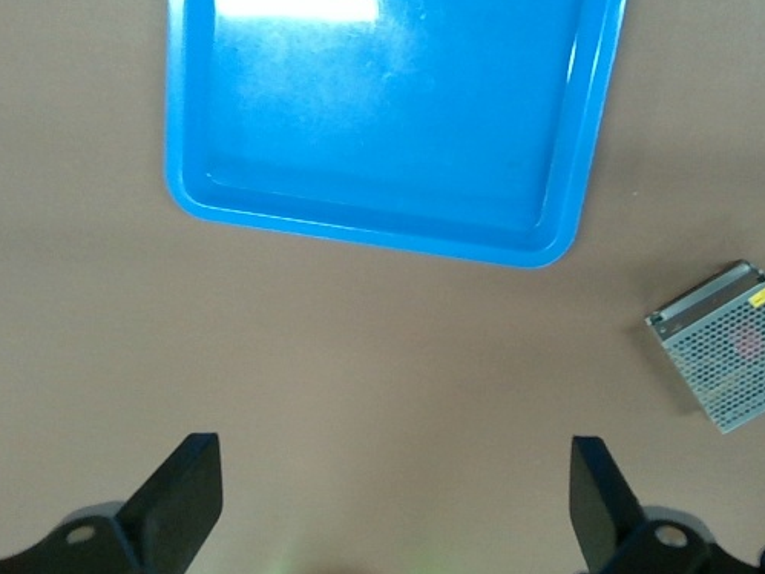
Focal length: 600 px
Should the hand be moved left or right to match up with the blue tray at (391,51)?

left

After going 0.5 m forward, am I still short of the blue tray? (yes/no)

no

